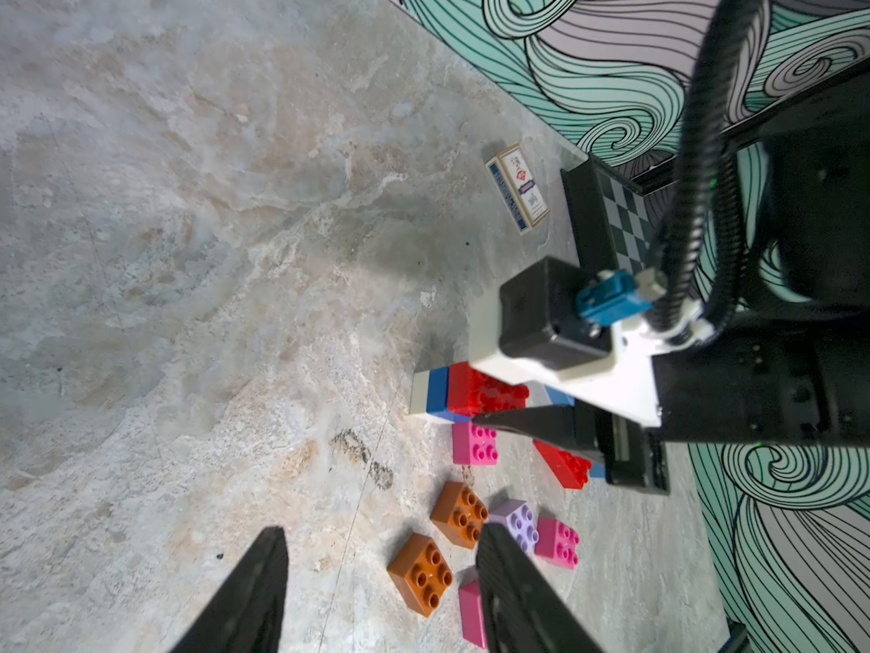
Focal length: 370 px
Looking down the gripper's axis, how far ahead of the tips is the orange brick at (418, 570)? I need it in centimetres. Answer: Estimated 8.6 cm.
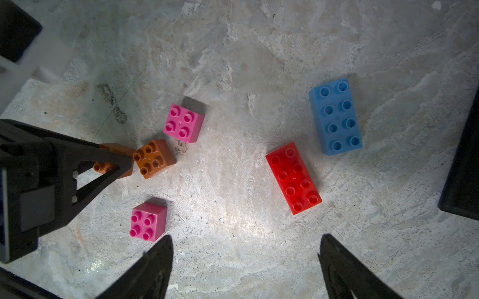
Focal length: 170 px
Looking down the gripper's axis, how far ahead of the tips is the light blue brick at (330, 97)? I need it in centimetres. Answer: Estimated 9.6 cm.
